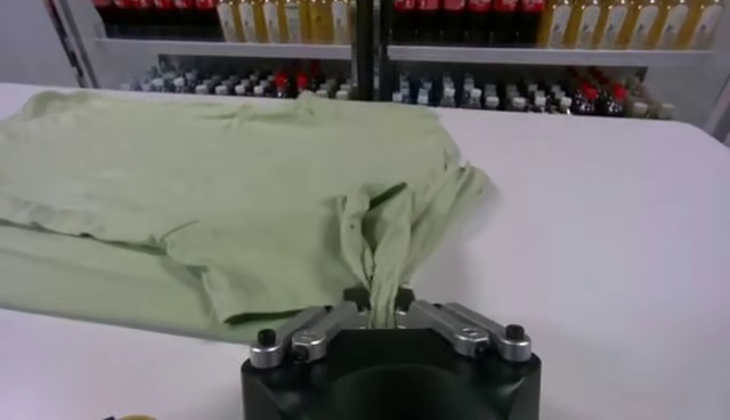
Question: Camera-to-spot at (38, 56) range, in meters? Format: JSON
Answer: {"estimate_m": 2.07}

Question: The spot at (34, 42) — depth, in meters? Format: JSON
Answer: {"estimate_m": 2.02}

